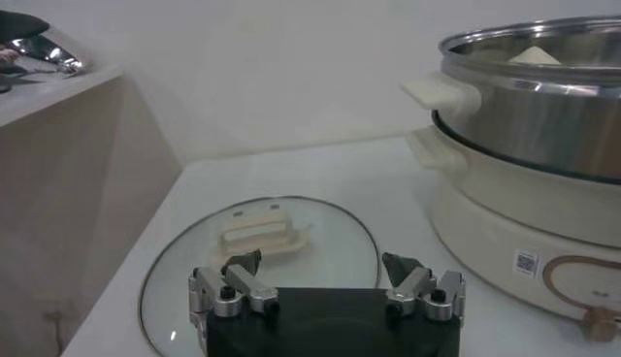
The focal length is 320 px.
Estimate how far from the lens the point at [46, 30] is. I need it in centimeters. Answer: 50.2
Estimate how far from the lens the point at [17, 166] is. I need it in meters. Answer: 0.672
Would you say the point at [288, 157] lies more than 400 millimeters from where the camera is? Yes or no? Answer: Yes
